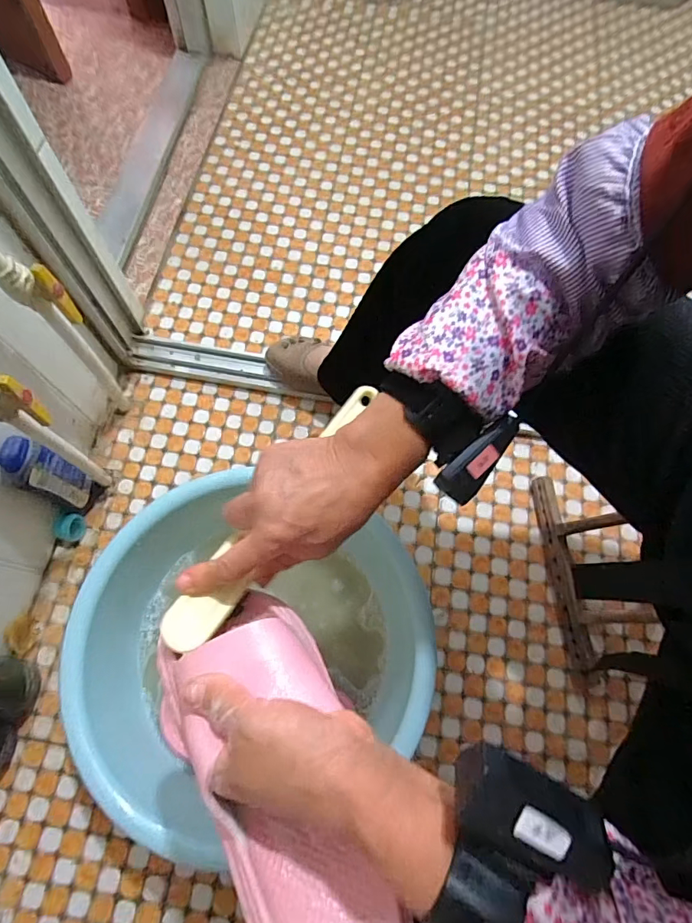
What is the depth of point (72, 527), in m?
0.737
